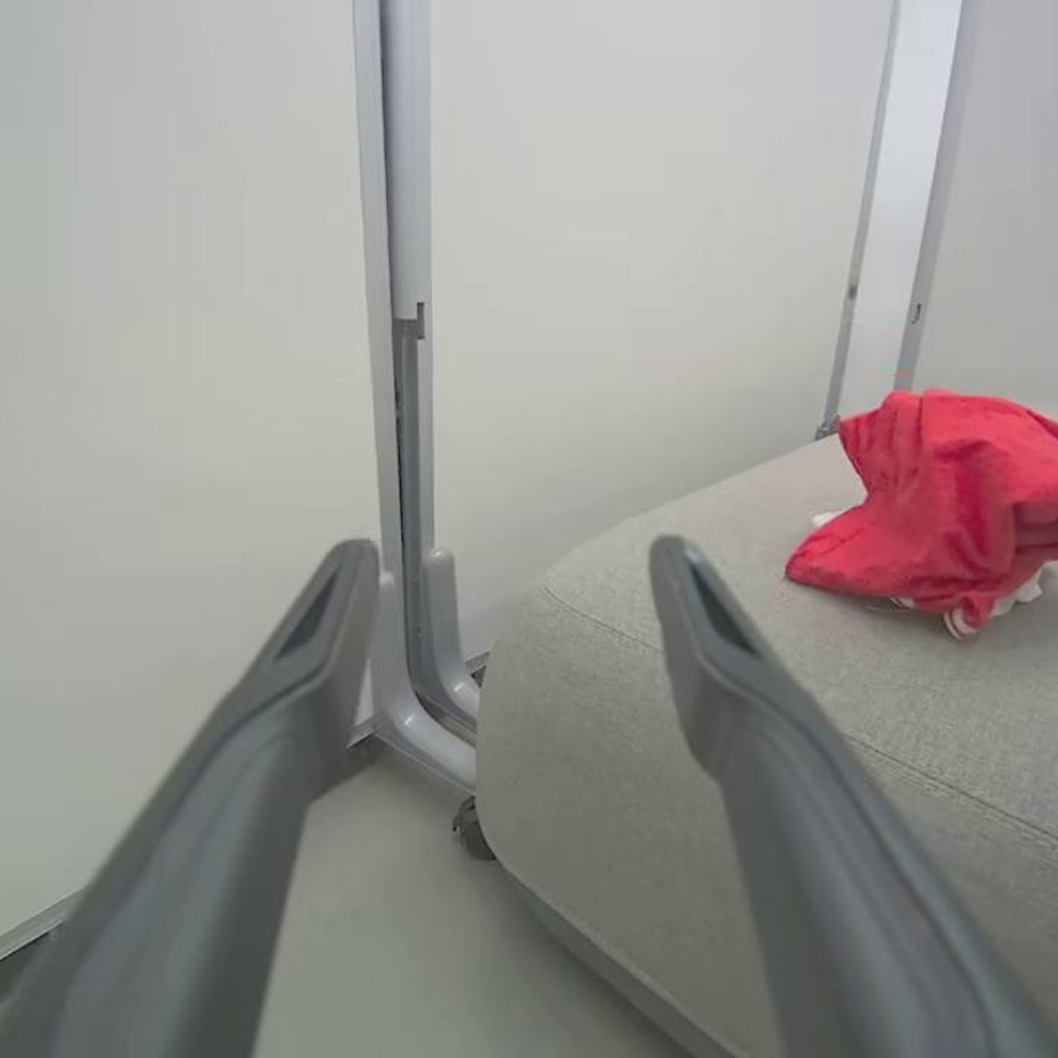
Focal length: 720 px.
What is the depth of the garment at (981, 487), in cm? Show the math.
Physical span ≈ 12.0 cm
Edge pixels: (941, 613), (1009, 402)
Span in pixels = √((1009 - 941)² + (613 - 402)²) = 222 px
Distance from the camera = focal length · physical span / span in pixels = 720 · 12.0 / 222 = 38.9 cm
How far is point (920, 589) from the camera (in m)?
0.387
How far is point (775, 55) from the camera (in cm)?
101.3
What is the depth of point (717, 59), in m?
0.910
